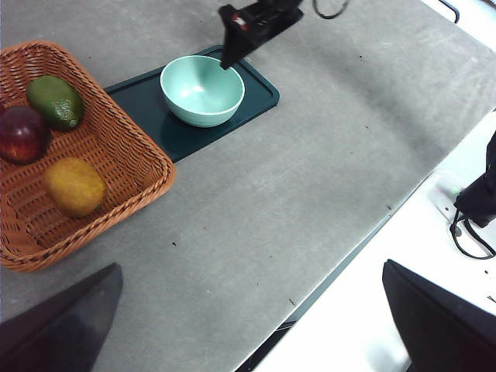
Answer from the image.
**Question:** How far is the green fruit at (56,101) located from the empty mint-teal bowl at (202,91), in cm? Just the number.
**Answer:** 21.6

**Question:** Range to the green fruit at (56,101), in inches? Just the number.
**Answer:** 17.1

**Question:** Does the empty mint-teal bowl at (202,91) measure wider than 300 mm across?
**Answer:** no

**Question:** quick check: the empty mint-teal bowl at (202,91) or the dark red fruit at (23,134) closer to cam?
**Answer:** dark red fruit

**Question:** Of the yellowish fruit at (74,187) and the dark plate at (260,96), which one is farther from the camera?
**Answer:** dark plate

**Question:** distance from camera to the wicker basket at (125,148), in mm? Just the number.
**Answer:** 446

